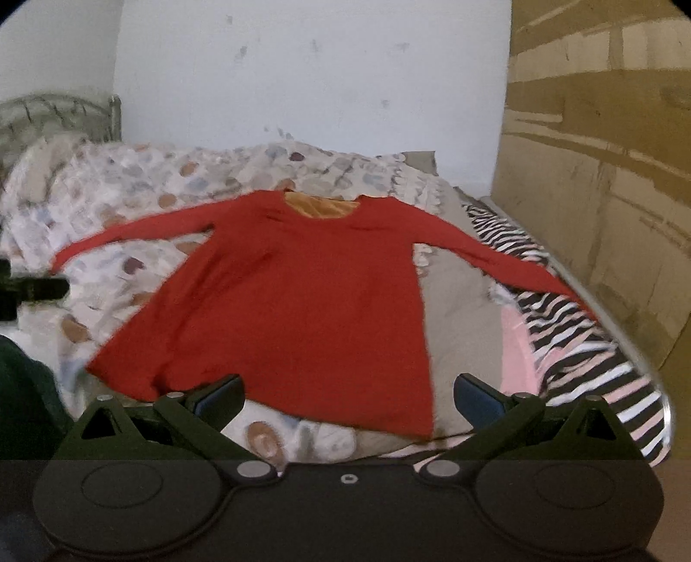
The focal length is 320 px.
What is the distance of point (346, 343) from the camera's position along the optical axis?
30.4cm

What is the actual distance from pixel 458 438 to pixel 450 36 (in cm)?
171.4

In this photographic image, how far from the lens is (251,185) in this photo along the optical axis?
29.11 inches

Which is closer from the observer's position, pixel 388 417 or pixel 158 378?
pixel 388 417

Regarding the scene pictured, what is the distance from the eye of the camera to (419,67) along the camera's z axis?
126.3cm

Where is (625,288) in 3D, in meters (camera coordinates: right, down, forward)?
(0.632, -0.021, 0.541)

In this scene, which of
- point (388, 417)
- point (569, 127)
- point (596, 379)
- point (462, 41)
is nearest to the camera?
point (388, 417)

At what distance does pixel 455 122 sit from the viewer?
4.544ft

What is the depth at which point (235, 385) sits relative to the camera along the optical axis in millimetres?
118

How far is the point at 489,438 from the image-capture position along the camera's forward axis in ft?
0.217

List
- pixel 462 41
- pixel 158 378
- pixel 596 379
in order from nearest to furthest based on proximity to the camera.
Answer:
1. pixel 158 378
2. pixel 596 379
3. pixel 462 41

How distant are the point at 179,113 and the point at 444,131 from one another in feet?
4.882

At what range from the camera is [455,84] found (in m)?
1.281

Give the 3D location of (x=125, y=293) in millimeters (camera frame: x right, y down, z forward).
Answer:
(-320, -6, 380)

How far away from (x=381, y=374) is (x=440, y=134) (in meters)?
1.518

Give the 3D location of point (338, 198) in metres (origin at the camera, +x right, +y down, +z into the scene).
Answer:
(-0.027, -0.229, 0.720)

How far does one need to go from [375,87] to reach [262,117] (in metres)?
0.602

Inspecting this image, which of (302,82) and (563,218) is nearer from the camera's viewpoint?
(563,218)

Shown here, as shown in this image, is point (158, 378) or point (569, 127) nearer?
point (158, 378)

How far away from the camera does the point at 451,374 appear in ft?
0.987

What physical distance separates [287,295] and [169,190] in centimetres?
58.5

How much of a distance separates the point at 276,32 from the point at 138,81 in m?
0.942

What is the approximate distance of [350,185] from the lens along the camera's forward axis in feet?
2.530
